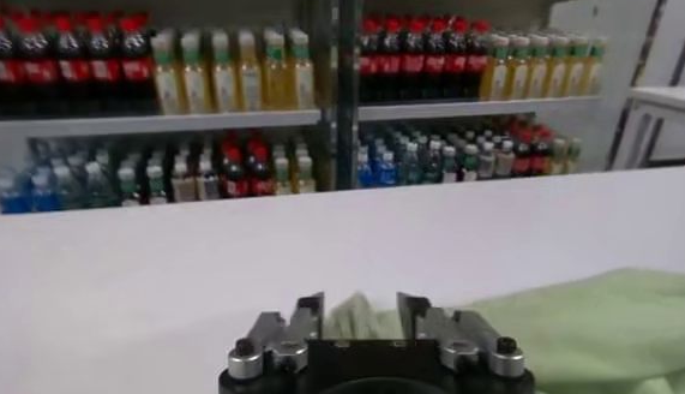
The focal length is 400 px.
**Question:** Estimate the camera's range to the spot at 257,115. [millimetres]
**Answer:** 1085 millimetres

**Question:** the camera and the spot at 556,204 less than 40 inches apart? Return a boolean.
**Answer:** true

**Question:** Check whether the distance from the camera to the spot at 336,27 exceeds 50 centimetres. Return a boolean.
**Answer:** true

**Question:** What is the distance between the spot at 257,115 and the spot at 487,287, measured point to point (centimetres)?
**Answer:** 88.7 centimetres

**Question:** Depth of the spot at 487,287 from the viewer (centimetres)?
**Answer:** 32.8 centimetres

